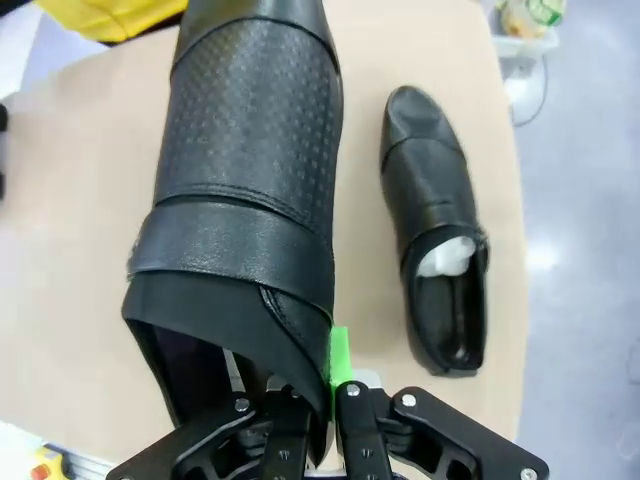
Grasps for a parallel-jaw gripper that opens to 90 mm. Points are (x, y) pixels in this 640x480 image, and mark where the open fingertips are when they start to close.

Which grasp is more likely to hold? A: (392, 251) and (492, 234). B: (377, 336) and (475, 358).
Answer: A

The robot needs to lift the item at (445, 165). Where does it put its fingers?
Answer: [[392, 246], [496, 247]]

